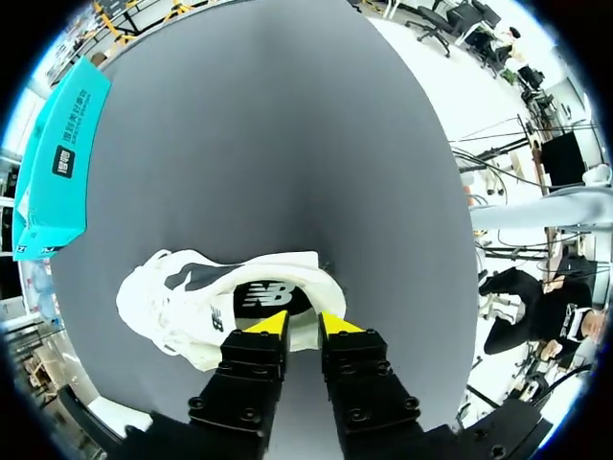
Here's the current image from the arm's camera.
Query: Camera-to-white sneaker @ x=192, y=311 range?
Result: 0.144 m.
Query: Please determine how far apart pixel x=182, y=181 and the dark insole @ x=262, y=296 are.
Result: 0.186 m.
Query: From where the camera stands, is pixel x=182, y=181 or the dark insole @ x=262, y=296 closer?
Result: The dark insole @ x=262, y=296.
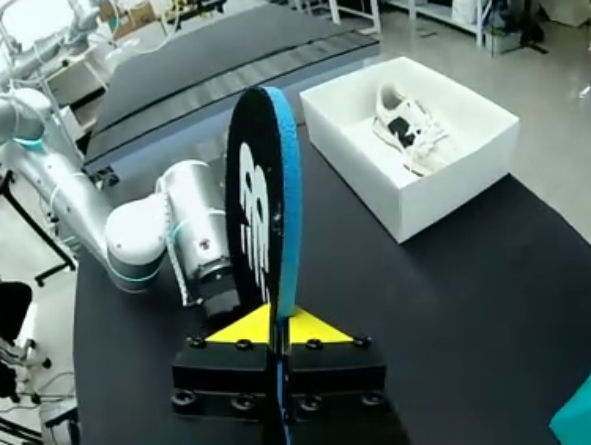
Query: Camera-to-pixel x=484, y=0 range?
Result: 2.305 m.
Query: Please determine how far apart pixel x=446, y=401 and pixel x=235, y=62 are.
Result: 1.440 m.
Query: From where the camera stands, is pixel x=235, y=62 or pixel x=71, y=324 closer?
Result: Pixel x=235, y=62.
